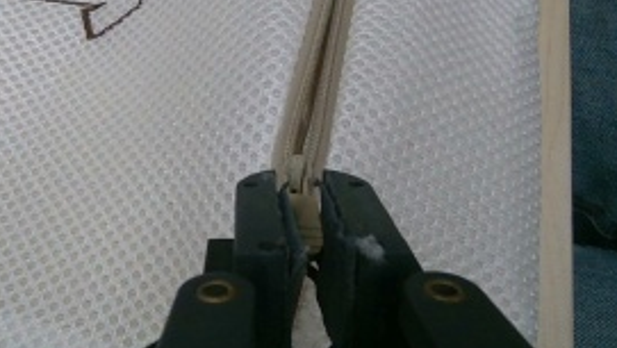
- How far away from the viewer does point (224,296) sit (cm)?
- 7.2 centimetres.
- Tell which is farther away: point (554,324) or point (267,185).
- Point (554,324).
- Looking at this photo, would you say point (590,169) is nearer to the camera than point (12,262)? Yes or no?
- No.
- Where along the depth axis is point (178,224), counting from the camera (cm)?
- 15.1 centimetres.
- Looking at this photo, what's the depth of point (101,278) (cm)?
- 14.4 centimetres.
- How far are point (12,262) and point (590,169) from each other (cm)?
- 29.0 centimetres.
